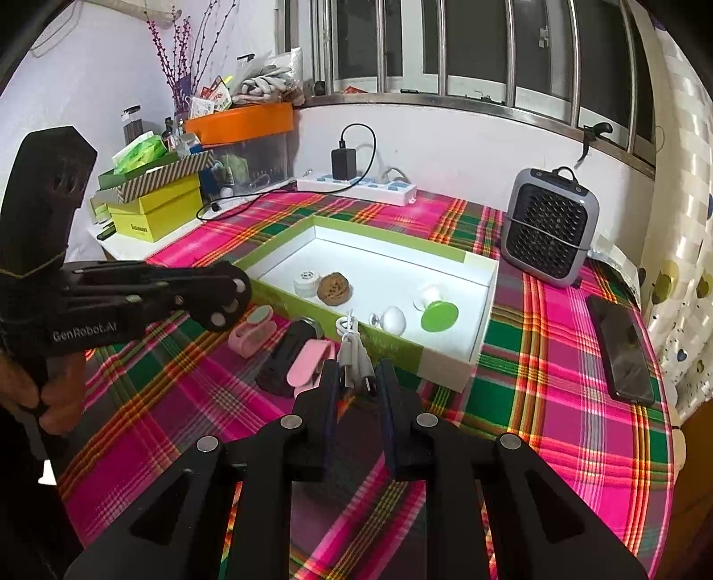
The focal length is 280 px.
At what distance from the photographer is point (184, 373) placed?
19.6 cm

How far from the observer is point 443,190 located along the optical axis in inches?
20.70

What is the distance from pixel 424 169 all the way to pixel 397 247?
318 mm

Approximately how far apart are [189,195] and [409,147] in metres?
0.467

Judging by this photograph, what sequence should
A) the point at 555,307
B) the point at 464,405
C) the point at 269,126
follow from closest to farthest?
the point at 464,405 → the point at 555,307 → the point at 269,126

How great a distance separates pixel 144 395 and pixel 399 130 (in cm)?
61.1

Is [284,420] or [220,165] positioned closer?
[284,420]

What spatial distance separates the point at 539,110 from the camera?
1.209 feet

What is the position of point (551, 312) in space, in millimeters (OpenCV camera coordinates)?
(215, 15, 244)

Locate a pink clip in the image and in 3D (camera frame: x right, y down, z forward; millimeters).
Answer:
[250,335], at (-84, 29, 207)

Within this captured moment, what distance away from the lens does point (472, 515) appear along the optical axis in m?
0.041

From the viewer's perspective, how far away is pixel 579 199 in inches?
8.16

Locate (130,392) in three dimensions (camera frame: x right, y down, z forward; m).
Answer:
(-0.201, 0.083, 0.173)

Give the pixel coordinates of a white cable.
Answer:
(351, 343)

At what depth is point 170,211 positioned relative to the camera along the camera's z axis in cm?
42.4

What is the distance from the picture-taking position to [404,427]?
0.077 meters

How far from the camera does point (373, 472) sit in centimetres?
14.2

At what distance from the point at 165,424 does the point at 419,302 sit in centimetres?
24.0

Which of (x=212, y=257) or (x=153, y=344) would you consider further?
(x=212, y=257)
